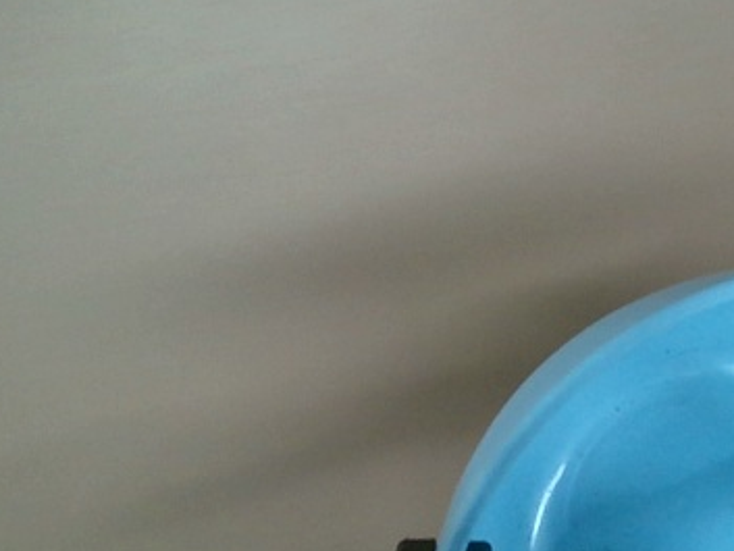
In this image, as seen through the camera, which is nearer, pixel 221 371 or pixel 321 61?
pixel 321 61

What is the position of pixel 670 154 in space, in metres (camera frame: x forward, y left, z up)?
(0.306, -0.120, 0.048)

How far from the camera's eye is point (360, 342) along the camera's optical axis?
31.9cm

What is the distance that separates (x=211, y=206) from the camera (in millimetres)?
311

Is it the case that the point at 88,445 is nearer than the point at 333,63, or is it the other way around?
the point at 333,63

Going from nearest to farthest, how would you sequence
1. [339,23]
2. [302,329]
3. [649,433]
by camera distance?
[649,433]
[339,23]
[302,329]

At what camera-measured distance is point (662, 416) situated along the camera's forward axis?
0.172m

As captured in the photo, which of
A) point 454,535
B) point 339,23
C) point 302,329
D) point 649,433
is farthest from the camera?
point 302,329

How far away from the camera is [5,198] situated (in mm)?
312

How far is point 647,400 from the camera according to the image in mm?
171

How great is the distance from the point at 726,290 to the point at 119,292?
0.240m

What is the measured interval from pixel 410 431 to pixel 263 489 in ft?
0.207

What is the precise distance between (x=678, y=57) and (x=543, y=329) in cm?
11.9

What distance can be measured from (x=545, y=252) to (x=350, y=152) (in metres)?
0.085

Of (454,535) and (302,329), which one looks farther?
(302,329)

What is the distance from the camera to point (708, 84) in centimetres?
30.1

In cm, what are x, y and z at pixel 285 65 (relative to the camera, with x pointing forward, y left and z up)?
(30.1, 2.8, 7.6)

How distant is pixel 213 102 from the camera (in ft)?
0.998

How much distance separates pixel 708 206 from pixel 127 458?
0.823 feet

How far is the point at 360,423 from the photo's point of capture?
0.325 m

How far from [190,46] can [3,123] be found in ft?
0.233

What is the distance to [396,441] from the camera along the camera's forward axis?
32.6 cm

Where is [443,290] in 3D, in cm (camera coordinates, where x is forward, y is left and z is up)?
(31.6, -3.1, -0.6)
